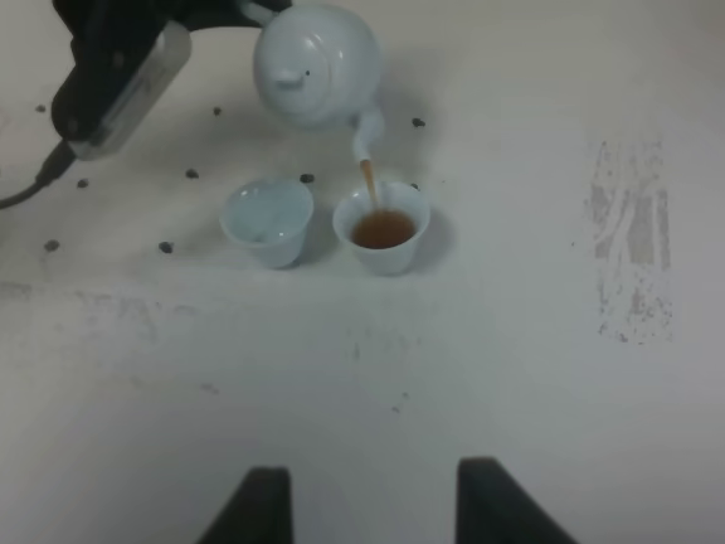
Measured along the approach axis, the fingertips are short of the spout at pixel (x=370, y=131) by thirty-nine centimetres.
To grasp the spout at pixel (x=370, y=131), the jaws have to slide right.
